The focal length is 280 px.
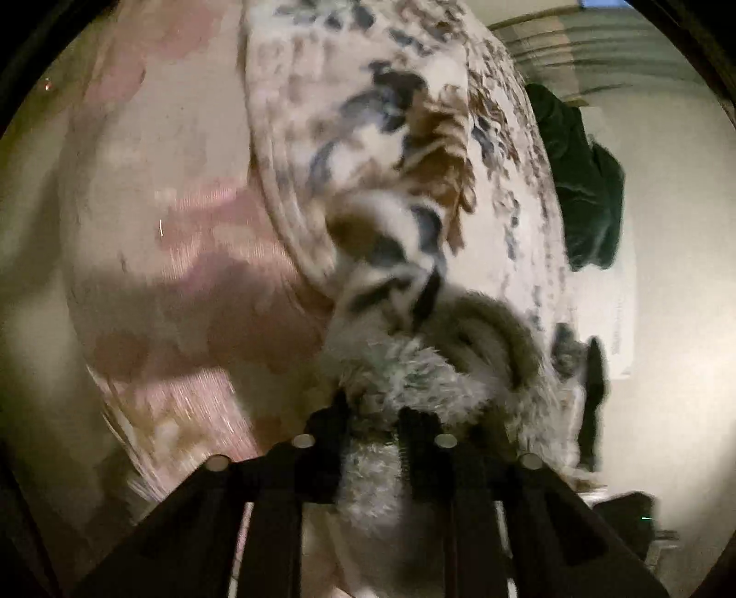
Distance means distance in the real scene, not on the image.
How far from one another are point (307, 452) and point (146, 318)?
11.9cm

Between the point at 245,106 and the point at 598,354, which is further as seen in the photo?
the point at 598,354

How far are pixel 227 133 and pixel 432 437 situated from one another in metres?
0.20

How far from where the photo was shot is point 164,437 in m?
0.12

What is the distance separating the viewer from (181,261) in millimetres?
133

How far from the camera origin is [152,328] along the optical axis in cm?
12.2

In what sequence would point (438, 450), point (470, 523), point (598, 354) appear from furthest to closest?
point (598, 354)
point (438, 450)
point (470, 523)

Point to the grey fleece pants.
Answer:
(414, 368)

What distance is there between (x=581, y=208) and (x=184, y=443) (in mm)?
1378

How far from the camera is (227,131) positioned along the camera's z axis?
137 mm

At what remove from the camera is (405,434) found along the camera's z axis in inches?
3.44

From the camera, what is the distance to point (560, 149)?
0.82 metres

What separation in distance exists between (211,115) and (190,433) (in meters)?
0.20

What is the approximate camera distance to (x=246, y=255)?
0.521 feet

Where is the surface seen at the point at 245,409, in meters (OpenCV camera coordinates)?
(-0.077, 0.060, 0.156)

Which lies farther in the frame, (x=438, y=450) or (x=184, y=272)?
(x=184, y=272)

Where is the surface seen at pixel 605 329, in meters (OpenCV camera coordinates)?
(1.586, 0.118, 1.408)

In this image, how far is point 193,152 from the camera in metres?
0.13
